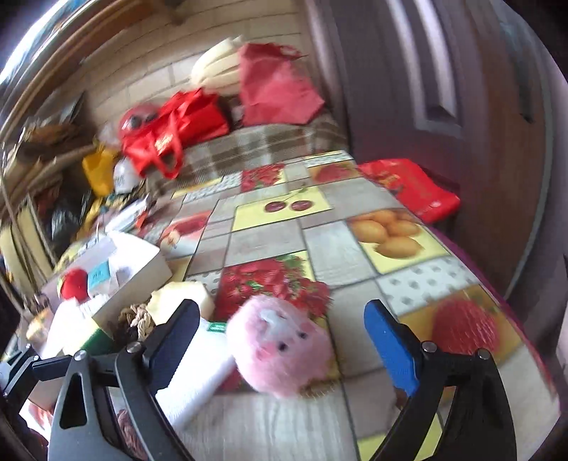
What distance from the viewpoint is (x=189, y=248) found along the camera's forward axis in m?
0.322

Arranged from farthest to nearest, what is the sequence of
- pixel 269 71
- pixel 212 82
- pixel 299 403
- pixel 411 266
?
pixel 212 82
pixel 269 71
pixel 411 266
pixel 299 403

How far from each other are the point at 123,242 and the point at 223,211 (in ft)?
0.668

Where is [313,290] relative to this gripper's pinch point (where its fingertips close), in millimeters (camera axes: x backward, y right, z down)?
(-72, 29, 11)

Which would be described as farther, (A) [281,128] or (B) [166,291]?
(A) [281,128]

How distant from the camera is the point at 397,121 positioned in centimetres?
59.7

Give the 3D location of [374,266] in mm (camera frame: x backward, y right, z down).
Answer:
(-204, 92, 26)

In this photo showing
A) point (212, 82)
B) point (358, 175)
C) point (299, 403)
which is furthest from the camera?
point (212, 82)

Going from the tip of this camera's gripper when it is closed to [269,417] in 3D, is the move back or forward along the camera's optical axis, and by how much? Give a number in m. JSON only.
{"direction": "back", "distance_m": 0.018}

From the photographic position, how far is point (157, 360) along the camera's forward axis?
6.2cm

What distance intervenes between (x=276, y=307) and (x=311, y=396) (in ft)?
0.226

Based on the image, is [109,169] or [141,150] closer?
[141,150]

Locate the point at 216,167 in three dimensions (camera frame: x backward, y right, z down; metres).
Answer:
(-0.693, -0.224, -0.249)

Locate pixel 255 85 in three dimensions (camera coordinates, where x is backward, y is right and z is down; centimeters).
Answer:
(-56.3, -8.2, -49.0)

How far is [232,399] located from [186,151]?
0.733m

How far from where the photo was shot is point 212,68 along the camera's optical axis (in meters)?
0.568

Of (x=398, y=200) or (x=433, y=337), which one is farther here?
(x=398, y=200)

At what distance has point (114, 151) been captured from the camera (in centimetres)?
74.2

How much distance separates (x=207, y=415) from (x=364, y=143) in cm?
77.7

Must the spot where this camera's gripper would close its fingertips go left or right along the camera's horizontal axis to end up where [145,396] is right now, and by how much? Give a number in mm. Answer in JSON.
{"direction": "left", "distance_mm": 41}

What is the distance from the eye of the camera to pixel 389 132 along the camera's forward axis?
2.061ft

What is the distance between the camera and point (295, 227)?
304mm

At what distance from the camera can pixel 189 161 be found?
673 millimetres

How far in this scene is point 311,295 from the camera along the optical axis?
0.197 metres

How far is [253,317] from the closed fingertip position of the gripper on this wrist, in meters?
0.022

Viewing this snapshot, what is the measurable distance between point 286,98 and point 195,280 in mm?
580

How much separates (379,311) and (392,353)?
0.080 feet
